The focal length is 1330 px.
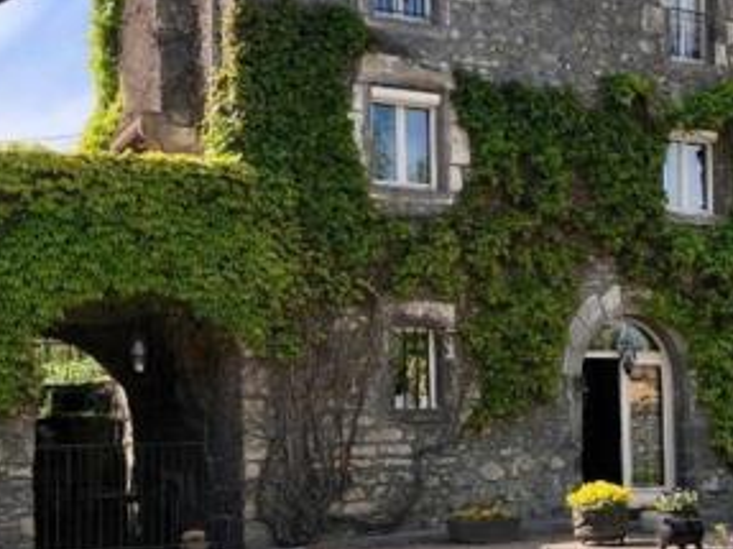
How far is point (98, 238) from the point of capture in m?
13.6

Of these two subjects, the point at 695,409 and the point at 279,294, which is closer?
the point at 279,294

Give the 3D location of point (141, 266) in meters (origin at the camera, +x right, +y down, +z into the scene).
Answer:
(-2.27, -0.07, 13.70)

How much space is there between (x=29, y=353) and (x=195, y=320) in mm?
1836

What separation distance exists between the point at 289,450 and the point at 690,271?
611 cm

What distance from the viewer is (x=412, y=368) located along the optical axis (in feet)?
50.4

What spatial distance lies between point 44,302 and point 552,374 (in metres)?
6.03

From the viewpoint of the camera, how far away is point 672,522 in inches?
263

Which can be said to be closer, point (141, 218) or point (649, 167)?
point (141, 218)

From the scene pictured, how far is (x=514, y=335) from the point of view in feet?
51.4

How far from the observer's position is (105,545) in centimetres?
1464

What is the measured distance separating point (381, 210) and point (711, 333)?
5.02m

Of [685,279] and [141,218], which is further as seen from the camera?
[685,279]

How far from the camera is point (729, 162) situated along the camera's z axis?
702 inches

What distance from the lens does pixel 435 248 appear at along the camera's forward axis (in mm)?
15263

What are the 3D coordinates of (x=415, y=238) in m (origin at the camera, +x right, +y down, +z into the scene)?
(0.56, -0.40, 15.23)

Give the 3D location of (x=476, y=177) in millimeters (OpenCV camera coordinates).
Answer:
(1301, -1139, 15723)

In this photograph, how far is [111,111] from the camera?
700 inches

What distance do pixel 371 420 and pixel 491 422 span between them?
1590 mm

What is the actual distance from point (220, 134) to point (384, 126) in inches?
78.0

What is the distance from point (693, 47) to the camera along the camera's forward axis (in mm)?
17829
